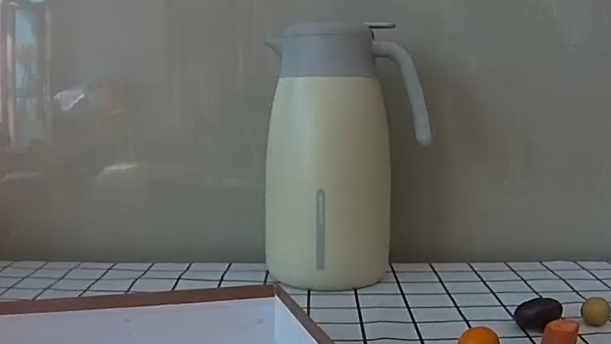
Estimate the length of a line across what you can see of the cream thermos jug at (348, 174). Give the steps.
Physical size ≈ 26.9 cm
Opposite edges: (348, 23), (348, 289)
Size in pixels = 289 − 23 = 266 px
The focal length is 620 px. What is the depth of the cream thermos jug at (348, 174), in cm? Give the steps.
Distance from the camera = focal length × physical size ÷ size in pixels = 620 × 26.9 ÷ 266 = 62.7 cm
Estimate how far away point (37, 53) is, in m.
0.710
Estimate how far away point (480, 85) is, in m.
0.715
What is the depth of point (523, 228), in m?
0.755
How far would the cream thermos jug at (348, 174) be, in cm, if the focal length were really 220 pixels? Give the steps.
Distance from the camera = focal length × physical size ÷ size in pixels = 220 × 26.9 ÷ 266 = 22.2 cm
